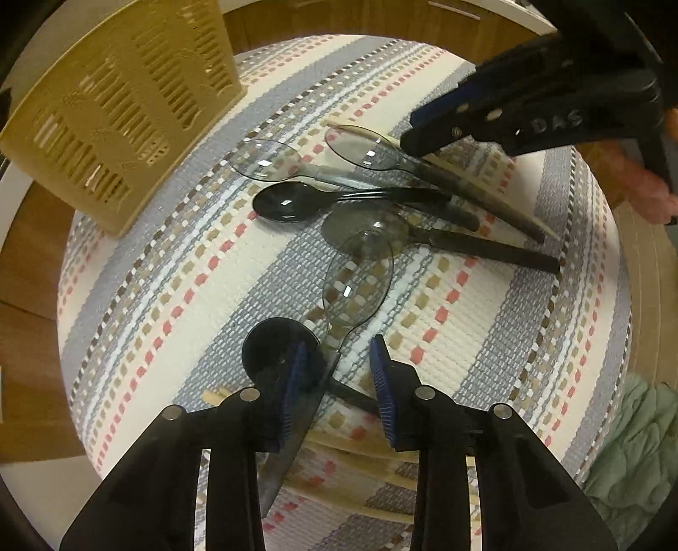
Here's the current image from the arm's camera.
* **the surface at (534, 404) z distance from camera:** 4.6 in
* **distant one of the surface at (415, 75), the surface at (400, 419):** the surface at (415, 75)
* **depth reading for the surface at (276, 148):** 6.6 in
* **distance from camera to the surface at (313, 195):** 5.8 in
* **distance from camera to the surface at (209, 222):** 6.1 in
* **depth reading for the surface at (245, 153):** 6.6 in
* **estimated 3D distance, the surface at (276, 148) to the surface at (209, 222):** 2.8 in
